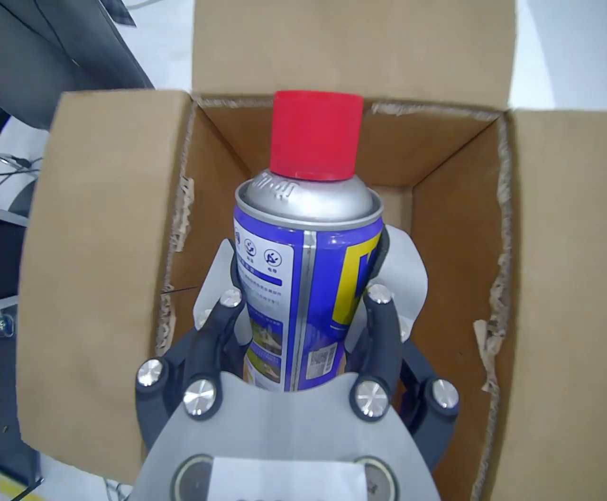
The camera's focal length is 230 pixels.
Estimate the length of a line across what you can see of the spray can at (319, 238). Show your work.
True span ~ 6.6 cm
Opposite edges: (236, 245), (387, 234)
Apparent span = sqrt((387 - 236)**2 + (245 - 234)**2) = 151 px
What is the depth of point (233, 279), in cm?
10.0
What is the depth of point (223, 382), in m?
0.061
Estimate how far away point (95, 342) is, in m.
0.153
